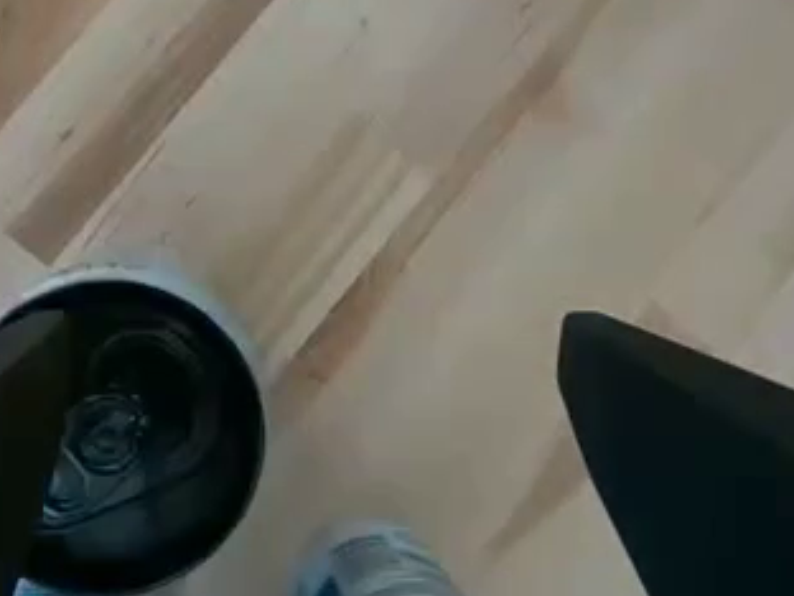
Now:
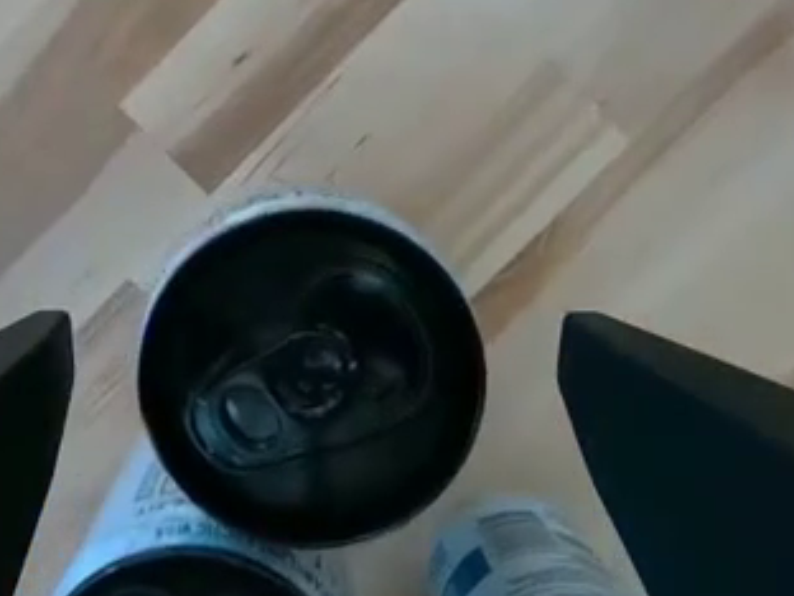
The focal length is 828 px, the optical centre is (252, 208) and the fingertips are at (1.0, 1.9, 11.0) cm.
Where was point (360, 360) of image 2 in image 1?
[150, 416]
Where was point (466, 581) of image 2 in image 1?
out of view
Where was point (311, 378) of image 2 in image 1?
[108, 437]
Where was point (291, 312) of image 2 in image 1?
[87, 377]
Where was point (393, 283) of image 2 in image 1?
[178, 343]
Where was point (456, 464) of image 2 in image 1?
[244, 504]
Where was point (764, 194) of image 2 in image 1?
[554, 216]
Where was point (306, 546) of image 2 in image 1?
[121, 594]
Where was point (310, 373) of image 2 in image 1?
[106, 432]
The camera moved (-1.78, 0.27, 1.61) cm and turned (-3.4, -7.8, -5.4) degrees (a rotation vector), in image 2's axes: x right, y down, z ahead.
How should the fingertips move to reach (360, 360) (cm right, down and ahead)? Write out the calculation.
In image 1: (150, 416)
Lens distortion: small
Corrected for the turn = (150, 416) rotated by (3.4, 7.8, 5.4) degrees = (247, 358)
Disparity in x = 247 - 360 = -113 px
Pixels from centre = 247 - 252 = -5 px
Depth = (focal length * move right - pixels from centre * move ahead) / disparity = (828 * (-1.78) - (-5) * 1.61) / (-113) = (-1473.84 - (-8.05)) / (-113) = -1465.79 / (-113) = 13.0 cm
Right of the camera = (x - centre x) * depth / focal length = (360 - 252) * 13.0 / 828 = 1.7 cm
Down from the camera = (y - centre y) * depth / focal length = (360 - 208) * 13.0 / 828 = 2.4 cm
Offset = (right, down, depth) - fingertips = (1.7, 2.4, 13.0) - (1.0, 1.9, 11.0) = (0.7, 0.5, 2.0) cm
Between the fingers? no
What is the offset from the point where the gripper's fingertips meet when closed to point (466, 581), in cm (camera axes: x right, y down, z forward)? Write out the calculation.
In image 1: out of view, so can't triangulate
Depth by eye: about 24.3 cm
Right of the camera = (x - centre x) * depth / focal length = (466 - 252) * 24.3 / 828 = 6.3 cm
Down from the camera = (y - centre y) * depth / focal length = (581 - 208) * 24.3 / 828 = 10.9 cm
Offset = (right, down, depth) - fingertips = (6.3, 10.9, 24.3) - (1.0, 1.9, 11.0) = (5.3, 9.0, 13.3) cm
Between the fingers? no
